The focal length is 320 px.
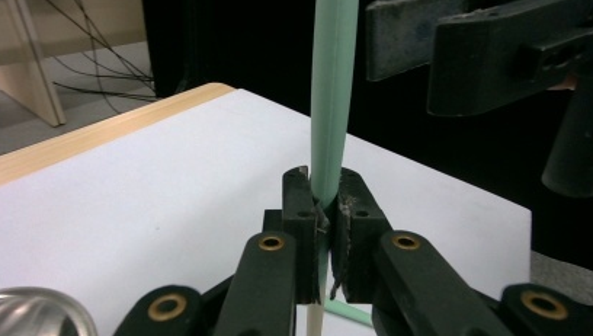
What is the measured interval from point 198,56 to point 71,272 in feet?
4.278

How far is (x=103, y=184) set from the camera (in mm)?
353

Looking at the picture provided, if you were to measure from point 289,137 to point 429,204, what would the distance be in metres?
0.221

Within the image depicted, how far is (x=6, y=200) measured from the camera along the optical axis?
314mm

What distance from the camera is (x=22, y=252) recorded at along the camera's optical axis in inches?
10.67

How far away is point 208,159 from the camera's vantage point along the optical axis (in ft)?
1.377

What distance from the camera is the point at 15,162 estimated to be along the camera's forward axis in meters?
0.386

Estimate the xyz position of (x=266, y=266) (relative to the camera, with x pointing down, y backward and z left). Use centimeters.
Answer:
(2.0, -6.3, 0.6)

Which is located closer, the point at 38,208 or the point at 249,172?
the point at 38,208

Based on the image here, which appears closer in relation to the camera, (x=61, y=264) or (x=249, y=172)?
(x=61, y=264)

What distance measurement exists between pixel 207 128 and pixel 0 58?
4.520ft

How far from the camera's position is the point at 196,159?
1.364ft

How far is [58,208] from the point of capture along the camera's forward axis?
1.035ft

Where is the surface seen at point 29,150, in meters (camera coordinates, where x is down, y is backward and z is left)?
(-0.023, -0.409, 0.352)

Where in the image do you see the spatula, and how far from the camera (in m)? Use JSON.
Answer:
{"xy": [333, 105], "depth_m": 0.078}

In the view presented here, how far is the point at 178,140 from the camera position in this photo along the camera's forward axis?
1.455ft

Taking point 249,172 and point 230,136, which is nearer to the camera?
point 249,172

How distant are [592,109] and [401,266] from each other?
0.492 feet
